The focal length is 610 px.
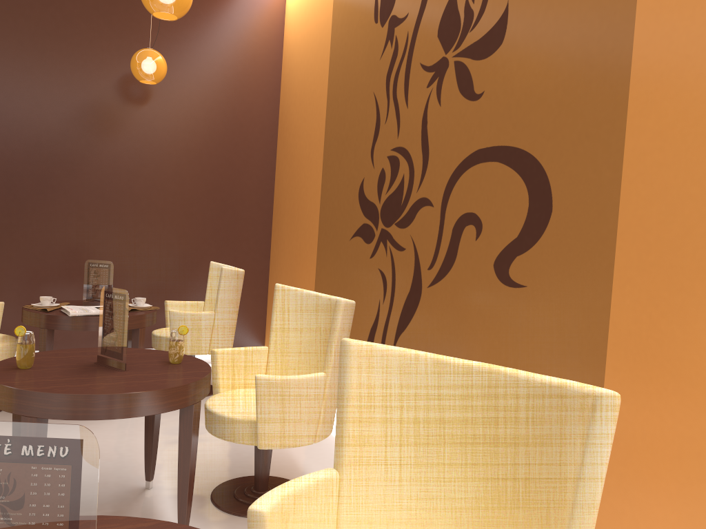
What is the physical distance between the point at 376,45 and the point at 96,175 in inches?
120

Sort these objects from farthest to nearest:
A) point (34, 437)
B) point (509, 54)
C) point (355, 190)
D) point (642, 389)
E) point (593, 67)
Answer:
point (355, 190)
point (509, 54)
point (593, 67)
point (642, 389)
point (34, 437)

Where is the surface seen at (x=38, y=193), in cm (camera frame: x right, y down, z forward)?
(-277, -63, 539)

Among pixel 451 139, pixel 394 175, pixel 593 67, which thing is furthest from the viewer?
pixel 394 175

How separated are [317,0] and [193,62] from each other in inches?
57.0

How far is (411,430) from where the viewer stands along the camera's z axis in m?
1.65

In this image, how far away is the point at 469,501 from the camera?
157 cm

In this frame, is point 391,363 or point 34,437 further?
point 391,363

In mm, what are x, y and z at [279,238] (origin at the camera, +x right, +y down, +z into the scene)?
(-718, -253, 5983)

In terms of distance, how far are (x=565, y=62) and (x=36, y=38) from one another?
4809 millimetres

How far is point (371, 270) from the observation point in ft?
12.6

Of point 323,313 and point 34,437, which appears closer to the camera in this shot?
point 34,437

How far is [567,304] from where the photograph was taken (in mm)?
2192

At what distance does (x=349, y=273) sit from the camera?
4.19 m

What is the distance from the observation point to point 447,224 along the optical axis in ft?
9.87

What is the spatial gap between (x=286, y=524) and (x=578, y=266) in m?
1.33

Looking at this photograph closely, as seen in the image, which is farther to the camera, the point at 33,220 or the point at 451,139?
the point at 33,220

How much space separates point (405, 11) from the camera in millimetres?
3561

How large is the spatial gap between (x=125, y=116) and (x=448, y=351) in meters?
4.15

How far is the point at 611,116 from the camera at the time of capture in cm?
204

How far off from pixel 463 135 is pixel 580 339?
1201 mm

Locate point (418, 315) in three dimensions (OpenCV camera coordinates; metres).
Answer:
(0.35, 0.27, 3.24)

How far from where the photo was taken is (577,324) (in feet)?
7.03
